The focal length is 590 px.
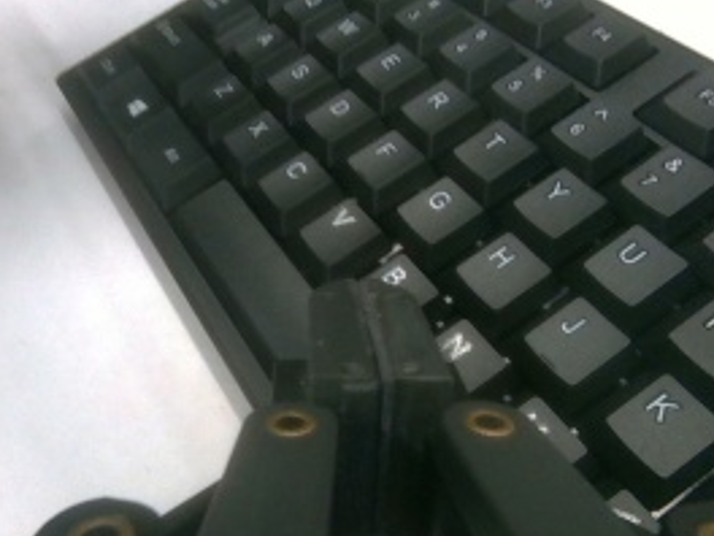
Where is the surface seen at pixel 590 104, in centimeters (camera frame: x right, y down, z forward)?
(5.1, -3.6, 13.5)

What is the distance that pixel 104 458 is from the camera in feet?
0.41

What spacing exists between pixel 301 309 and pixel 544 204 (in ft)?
0.18

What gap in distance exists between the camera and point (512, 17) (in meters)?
0.15

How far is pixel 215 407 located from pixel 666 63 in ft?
0.42

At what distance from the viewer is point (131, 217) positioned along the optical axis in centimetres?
16.1

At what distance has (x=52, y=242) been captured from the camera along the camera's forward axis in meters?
0.16

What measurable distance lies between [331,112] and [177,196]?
4.3 centimetres

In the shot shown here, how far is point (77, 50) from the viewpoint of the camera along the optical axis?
0.20m

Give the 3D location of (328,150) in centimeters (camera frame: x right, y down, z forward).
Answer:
(-0.7, -2.8, 14.1)

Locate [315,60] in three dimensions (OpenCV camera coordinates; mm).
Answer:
(-11, -54, 156)

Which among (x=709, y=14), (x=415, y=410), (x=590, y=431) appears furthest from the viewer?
(x=709, y=14)

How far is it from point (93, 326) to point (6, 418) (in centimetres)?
2.9

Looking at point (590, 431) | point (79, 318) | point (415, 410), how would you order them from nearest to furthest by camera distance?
point (415, 410)
point (590, 431)
point (79, 318)

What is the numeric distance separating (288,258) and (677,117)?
0.09 m

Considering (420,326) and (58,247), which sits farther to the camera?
(58,247)

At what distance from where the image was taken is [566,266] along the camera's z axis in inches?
4.66

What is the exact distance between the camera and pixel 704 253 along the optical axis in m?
0.11

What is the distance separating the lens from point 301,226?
0.435 feet

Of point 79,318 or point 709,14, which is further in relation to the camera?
point 709,14

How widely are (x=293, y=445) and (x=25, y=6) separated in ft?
0.79

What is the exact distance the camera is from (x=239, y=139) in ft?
0.48

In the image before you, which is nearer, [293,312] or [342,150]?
[293,312]
